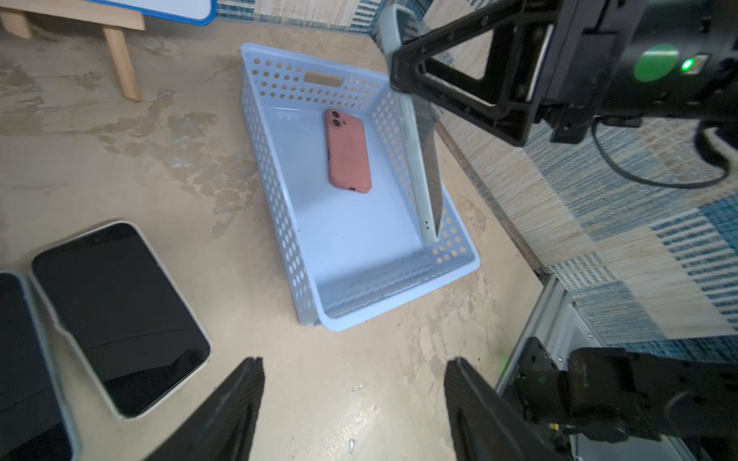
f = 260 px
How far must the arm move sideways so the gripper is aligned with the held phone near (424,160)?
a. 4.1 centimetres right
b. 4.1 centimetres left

a

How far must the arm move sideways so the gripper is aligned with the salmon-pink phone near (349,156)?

1.4 centimetres left

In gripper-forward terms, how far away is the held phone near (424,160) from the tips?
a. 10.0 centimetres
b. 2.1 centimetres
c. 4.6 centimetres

a

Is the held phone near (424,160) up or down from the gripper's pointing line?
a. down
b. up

b

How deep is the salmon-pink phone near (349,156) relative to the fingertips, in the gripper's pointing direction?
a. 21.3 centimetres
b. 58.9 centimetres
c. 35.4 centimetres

c

